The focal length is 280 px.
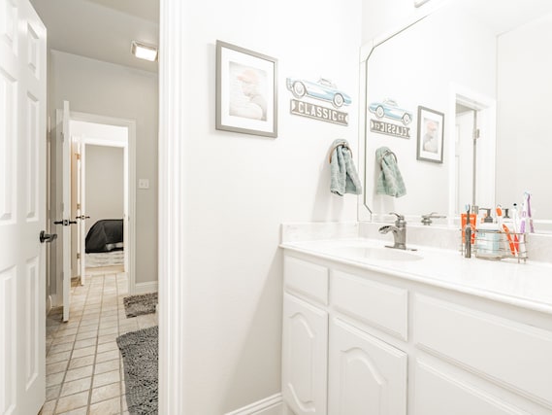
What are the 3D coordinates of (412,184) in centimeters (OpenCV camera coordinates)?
(77, -13, 156)

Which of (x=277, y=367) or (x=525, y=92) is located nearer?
(x=525, y=92)

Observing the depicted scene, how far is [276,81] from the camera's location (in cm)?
143

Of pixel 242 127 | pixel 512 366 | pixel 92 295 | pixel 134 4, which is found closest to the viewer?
pixel 512 366

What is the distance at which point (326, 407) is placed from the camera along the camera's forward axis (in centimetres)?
113

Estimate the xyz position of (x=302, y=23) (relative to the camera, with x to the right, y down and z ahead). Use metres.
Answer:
(0.14, -1.00, 1.53)

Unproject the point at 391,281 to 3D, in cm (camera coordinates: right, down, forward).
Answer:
(37, 23, 89)

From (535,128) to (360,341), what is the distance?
104cm

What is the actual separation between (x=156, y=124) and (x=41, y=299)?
2539mm

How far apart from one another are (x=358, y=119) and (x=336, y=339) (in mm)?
1300

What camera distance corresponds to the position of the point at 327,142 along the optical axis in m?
1.63

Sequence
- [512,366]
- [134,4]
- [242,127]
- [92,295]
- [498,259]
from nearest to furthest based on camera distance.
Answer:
1. [512,366]
2. [498,259]
3. [242,127]
4. [134,4]
5. [92,295]

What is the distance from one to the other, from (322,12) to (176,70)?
0.96 meters

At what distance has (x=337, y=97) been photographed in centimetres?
166

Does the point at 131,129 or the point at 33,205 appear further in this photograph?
the point at 131,129

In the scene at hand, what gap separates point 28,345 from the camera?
1.39 meters

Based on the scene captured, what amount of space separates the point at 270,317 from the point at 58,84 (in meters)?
3.37

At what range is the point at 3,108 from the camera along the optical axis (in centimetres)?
116

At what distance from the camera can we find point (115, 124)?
3411mm

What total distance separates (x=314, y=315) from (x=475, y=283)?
26.5 inches

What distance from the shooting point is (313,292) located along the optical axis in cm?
123

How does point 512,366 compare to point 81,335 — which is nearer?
point 512,366

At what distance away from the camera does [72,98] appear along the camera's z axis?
3.14 metres
